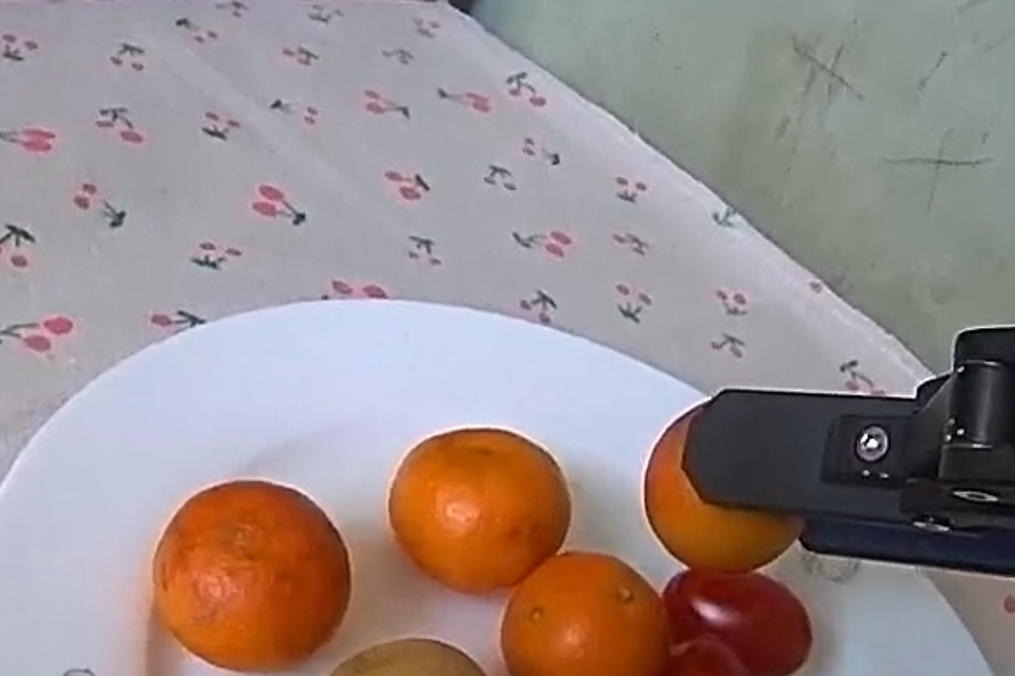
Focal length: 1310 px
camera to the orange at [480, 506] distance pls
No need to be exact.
The camera is 9 inches from the orange at [480, 506].

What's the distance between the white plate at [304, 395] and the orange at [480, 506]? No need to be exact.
About 2 inches.

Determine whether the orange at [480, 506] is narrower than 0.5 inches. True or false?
False.

